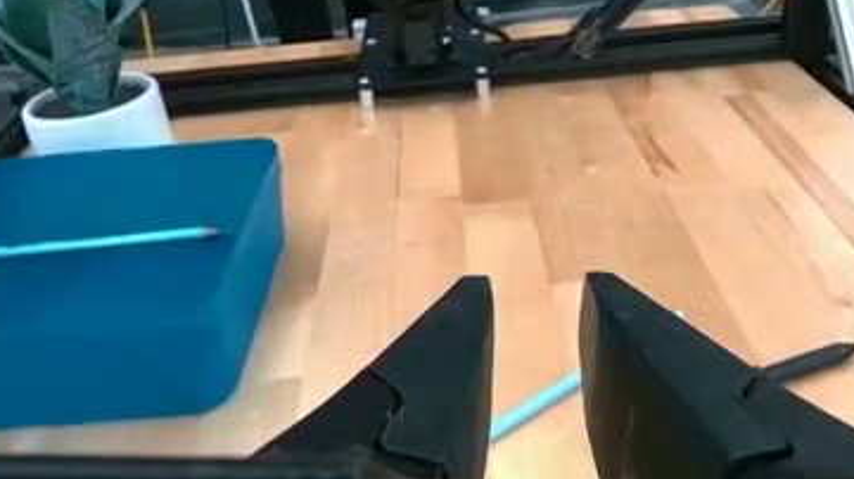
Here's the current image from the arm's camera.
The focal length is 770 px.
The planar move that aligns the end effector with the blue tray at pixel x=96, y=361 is 18.7 centimeters to the left and 15.0 centimeters down.
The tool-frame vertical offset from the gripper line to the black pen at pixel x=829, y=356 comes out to 15.9 centimeters down.
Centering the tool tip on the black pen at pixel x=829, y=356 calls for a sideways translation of 16.8 centimeters to the right.
